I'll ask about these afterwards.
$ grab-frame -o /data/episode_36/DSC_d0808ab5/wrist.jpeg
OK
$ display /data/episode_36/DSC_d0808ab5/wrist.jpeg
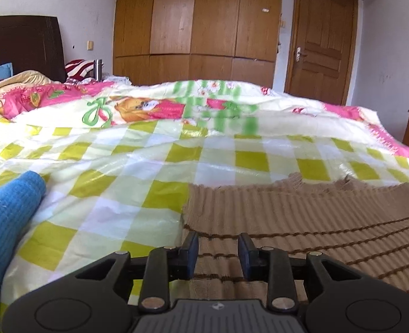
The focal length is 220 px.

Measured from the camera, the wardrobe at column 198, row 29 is 1.836 m away.
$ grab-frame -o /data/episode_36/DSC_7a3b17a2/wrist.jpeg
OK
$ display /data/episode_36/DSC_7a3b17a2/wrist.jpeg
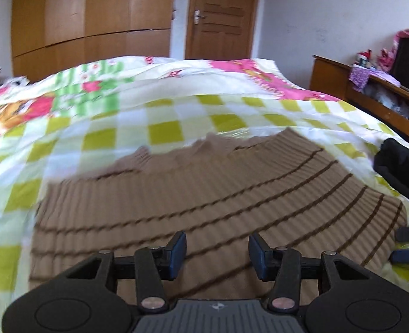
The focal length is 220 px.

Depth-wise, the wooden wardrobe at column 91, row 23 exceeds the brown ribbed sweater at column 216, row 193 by 1.305 m.
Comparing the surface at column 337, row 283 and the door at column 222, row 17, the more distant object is the door at column 222, row 17.
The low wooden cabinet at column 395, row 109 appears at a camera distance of 0.793 m.
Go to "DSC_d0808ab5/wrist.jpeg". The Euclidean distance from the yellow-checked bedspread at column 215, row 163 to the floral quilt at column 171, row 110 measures 0.256 m.
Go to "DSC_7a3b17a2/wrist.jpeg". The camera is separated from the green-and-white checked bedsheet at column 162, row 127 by 0.376 m.
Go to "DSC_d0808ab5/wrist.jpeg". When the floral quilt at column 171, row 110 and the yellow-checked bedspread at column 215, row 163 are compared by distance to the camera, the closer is the yellow-checked bedspread.
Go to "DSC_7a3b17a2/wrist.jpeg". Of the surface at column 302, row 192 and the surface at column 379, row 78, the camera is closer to the surface at column 302, row 192.
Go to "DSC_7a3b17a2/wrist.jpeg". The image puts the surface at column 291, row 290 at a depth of 0.062 m.
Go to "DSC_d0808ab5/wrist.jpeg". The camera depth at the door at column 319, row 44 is 2.196 m.
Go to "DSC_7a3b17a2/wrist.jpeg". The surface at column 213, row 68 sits 0.747 m from the camera.
